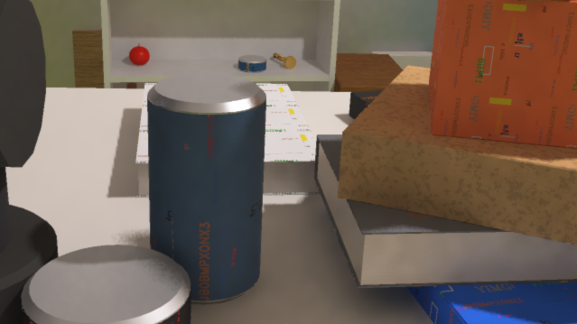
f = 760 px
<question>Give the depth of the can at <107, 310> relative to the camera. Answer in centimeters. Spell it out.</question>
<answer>Thirty-seven centimetres.</answer>
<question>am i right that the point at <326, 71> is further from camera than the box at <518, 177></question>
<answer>Yes.</answer>
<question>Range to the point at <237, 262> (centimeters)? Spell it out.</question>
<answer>Forty-three centimetres.</answer>
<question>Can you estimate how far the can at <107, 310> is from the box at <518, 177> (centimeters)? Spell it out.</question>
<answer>Twenty-two centimetres.</answer>
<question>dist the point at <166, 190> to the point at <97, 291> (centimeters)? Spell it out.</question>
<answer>Seven centimetres.</answer>
